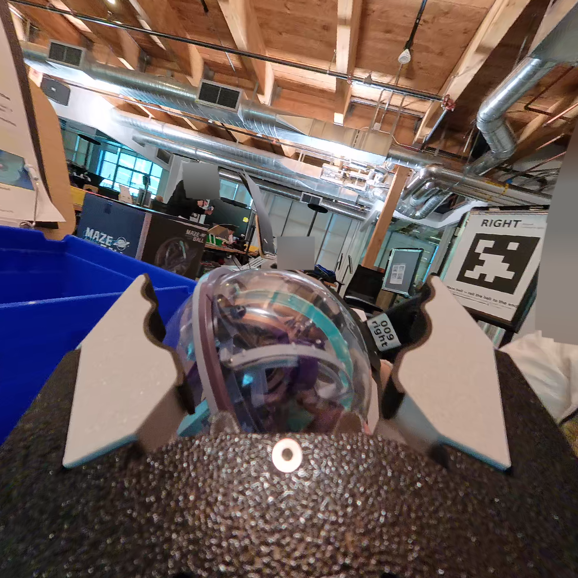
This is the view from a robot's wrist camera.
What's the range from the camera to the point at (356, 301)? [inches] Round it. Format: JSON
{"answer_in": 60}
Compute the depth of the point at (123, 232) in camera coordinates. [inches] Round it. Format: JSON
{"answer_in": 17}
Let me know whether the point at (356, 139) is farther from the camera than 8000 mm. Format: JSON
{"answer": false}
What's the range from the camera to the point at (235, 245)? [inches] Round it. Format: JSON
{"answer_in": 191}
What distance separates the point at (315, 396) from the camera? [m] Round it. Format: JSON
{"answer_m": 0.13}
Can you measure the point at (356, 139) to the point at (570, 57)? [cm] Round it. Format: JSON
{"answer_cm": 216}
